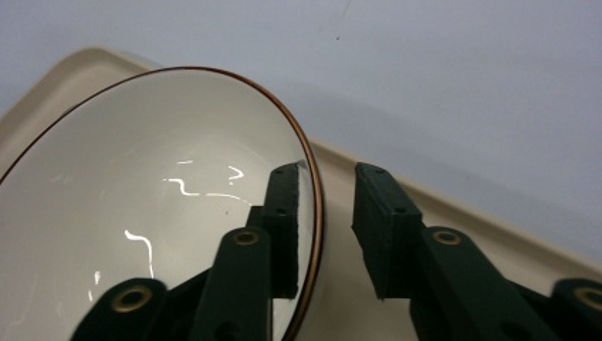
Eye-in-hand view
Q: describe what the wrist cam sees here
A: A dark two-jaw gripper straddles the brown rim of a glossy off-white bowl on a beige tray, with a plain pale surface behind.
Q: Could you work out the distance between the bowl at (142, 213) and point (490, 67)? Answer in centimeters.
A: 19.1 cm
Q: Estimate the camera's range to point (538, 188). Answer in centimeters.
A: 12.5 cm
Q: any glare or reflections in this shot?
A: Yes, there are bright white reflections on the glossy inside of the dish.
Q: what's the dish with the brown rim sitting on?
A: It's sitting on a beige tray.
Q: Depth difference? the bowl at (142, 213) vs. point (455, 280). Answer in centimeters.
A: 10.2 cm
